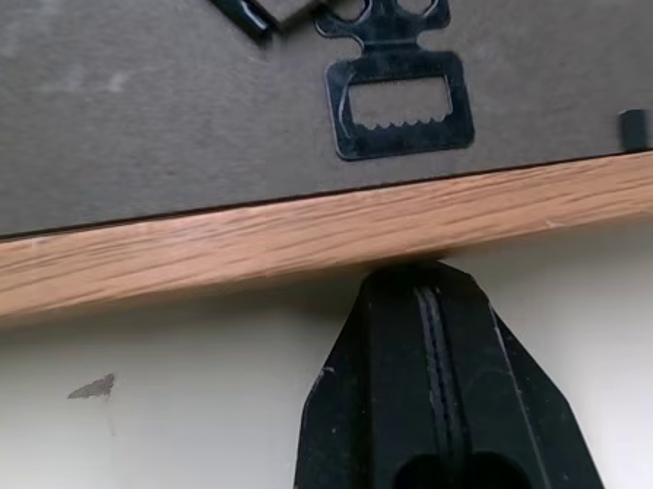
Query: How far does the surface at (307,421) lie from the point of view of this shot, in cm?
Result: The depth is 7cm.
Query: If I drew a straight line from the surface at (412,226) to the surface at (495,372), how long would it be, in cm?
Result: 2cm
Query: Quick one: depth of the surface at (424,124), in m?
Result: Roughly 0.08m.
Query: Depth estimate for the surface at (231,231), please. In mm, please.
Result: I'd say 74mm.
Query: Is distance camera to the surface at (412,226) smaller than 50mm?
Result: No.
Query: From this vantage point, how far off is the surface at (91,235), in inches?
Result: 3in, roughly.
